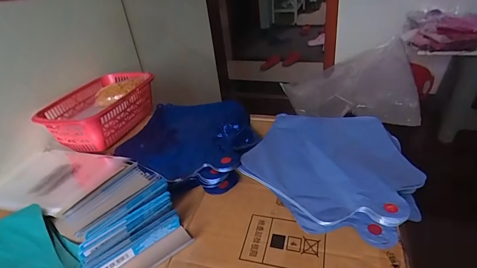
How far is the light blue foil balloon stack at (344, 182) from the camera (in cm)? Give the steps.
Opposite edges: (242, 173), (425, 175)
Real size ~ 26.3 cm
Size in pixels = sqrt((425 - 242)**2 + (175 - 173)**2) = 183 px
Focal length ~ 310 px
Depth = focal length * real size / size in pixels = 310 * 26.3 / 183 = 44.6 cm
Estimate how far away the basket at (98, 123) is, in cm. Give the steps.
Opposite edges: (52, 134), (154, 76)
Real size ~ 22.9 cm
Size in pixels = sqrt((154 - 52)**2 + (134 - 76)**2) = 117 px
Depth = focal length * real size / size in pixels = 310 * 22.9 / 117 = 60.7 cm
